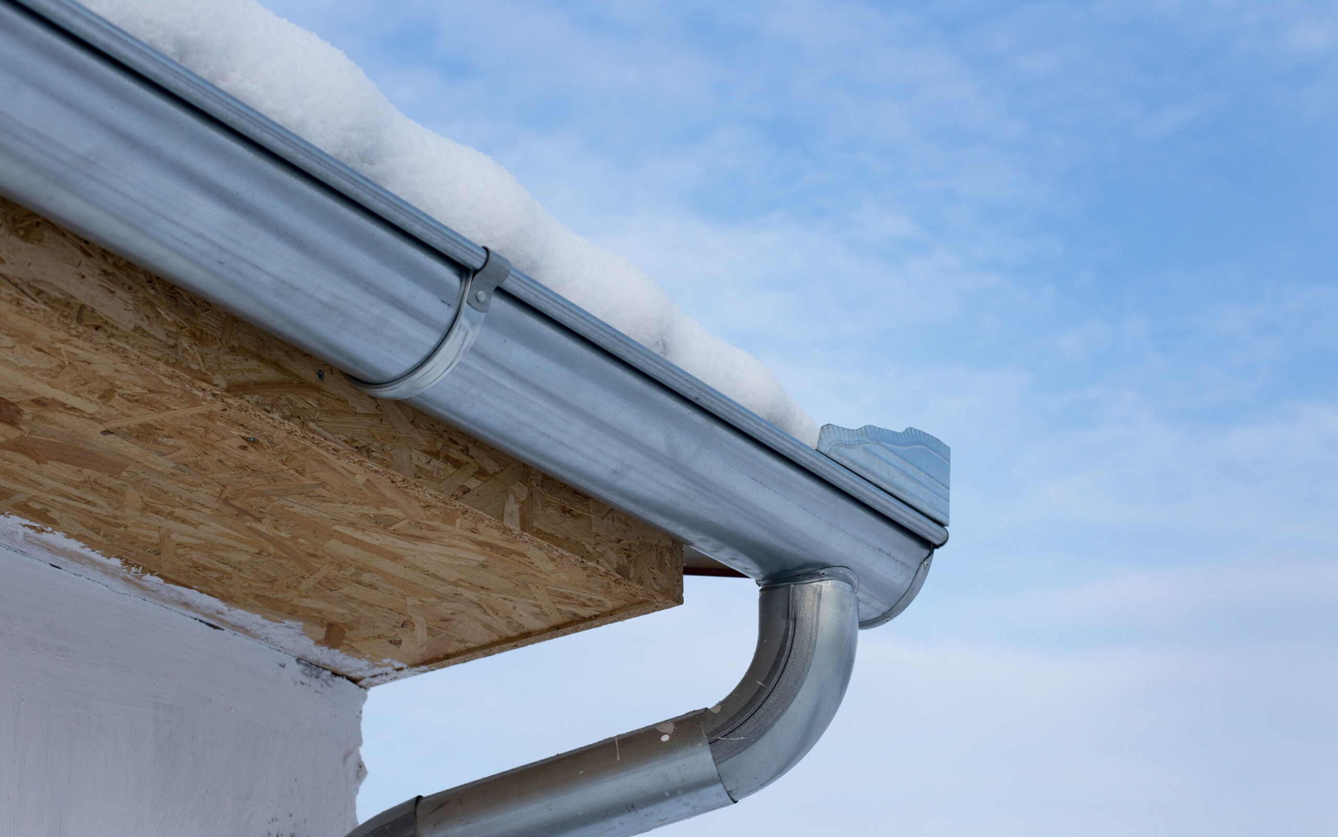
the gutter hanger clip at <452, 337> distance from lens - 1.29 m
